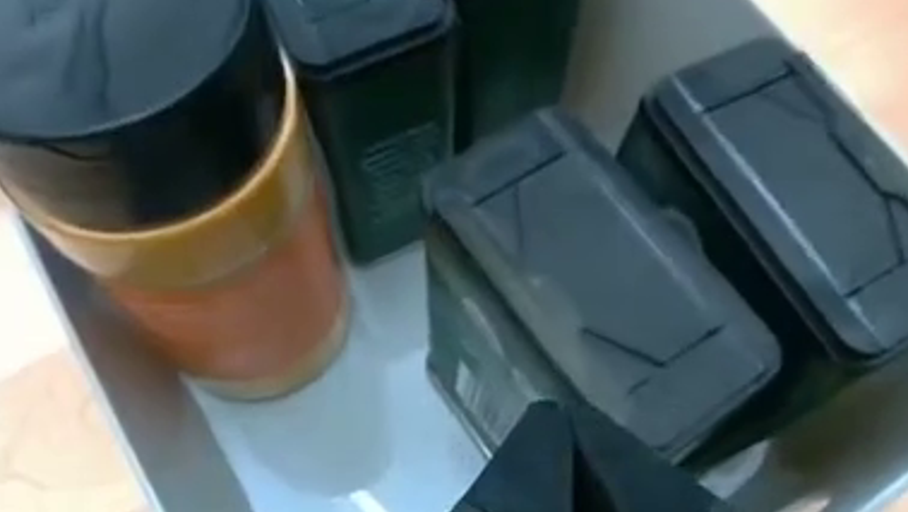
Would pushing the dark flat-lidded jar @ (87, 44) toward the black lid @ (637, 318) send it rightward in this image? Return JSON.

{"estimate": "yes"}

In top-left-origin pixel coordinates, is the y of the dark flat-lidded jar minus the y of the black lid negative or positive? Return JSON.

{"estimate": "negative"}

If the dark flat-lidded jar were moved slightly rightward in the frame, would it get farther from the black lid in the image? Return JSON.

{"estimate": "no"}

